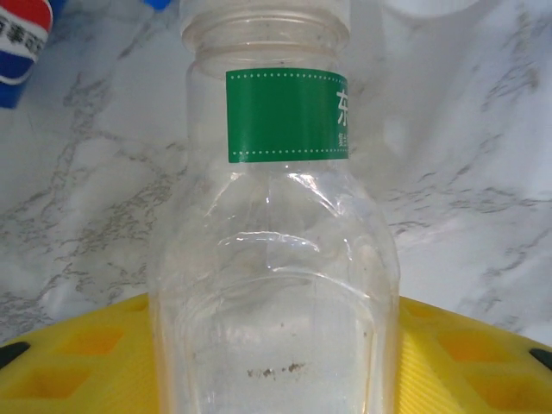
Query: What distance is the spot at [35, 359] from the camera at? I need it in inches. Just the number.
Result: 2.4
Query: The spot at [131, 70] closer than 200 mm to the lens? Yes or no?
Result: yes
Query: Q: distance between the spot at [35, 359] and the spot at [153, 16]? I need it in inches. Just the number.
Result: 4.5
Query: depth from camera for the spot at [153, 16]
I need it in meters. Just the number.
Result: 0.122
